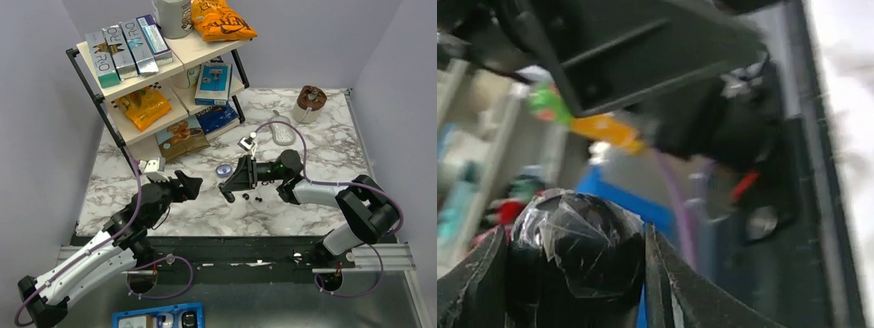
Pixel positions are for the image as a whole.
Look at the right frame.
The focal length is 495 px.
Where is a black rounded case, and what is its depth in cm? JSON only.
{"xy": [572, 287], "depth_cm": 12.7}
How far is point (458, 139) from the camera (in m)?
2.437
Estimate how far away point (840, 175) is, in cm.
37.4
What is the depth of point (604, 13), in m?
0.183
